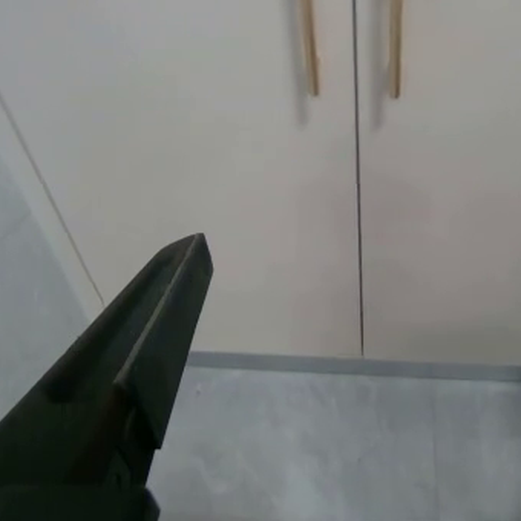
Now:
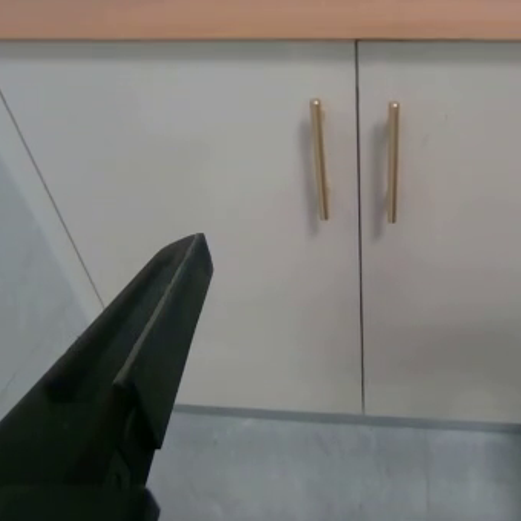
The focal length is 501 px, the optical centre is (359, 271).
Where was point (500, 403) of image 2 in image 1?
[516, 344]
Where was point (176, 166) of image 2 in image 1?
[141, 31]
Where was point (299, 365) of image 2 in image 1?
[290, 297]
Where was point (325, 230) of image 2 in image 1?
[316, 114]
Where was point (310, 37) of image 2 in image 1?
out of view
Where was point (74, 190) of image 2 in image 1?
[23, 68]
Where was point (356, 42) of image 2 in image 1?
out of view
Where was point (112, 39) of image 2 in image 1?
out of view
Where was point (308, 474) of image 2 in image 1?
[301, 427]
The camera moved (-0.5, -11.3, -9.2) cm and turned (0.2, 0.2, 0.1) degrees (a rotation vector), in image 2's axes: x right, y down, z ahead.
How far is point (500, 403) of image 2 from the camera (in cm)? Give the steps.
Same point in image 1: (516, 344)
Lens distortion: small
Corrected for the turn = (516, 344) rotated by (-0.2, -0.2, -0.1) degrees = (514, 345)
Parallax in y = 345 - 403 = -58 px
Pixels from centre = 345 - 271 = 74 px
Depth = (focal length · move down - pixels from centre · move ahead) / parallax = (501 · (-11.3) - 74 · (-9.2)) / (-58) = (-5661.3 - (-680.8)) / (-58) = -4980.5 / (-58) = 85.9 cm
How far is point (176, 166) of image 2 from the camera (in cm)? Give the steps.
Same point in image 1: (141, 31)
Lens distortion: small
Corrected for the turn = (141, 31) rotated by (-0.2, -0.2, -0.1) degrees = (139, 33)
Parallax in y = 33 - 166 = -133 px
Pixels from centre = 33 - 271 = -238 px
Depth = (focal length · move down - pixels from centre · move ahead) / parallax = (501 · (-11.3) - (-238) · (-9.2)) / (-133) = (-5661.3 - 2189.6) / (-133) = -7850.9 / (-133) = 59.0 cm
